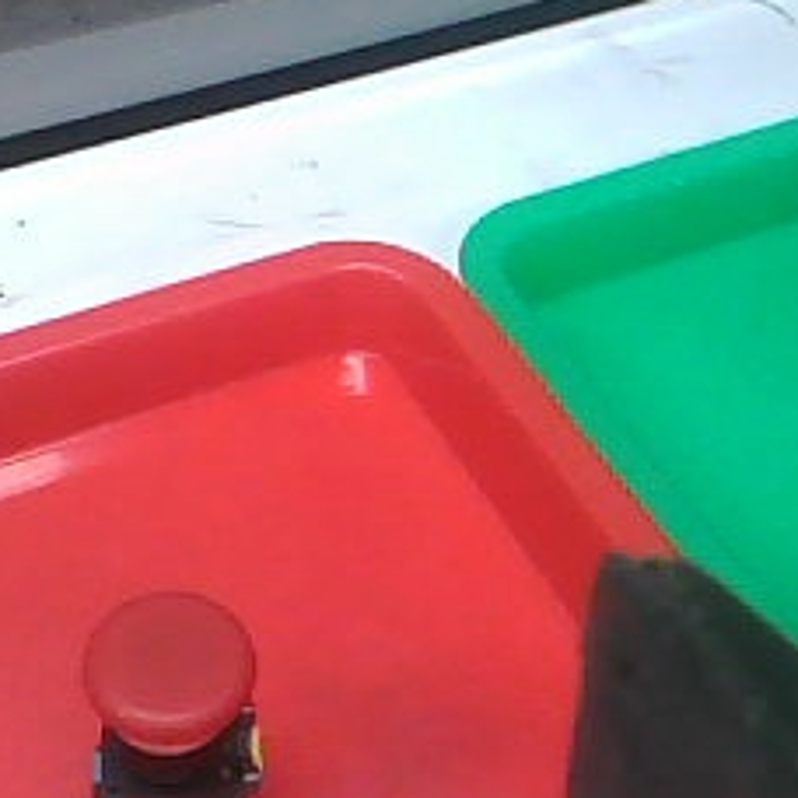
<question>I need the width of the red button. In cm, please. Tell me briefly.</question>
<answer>Best guess: 3.7 centimetres.</answer>
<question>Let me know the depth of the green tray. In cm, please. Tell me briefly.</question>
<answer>About 57.2 centimetres.</answer>
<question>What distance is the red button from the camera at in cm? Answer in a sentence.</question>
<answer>I'd say 37.8 centimetres.</answer>
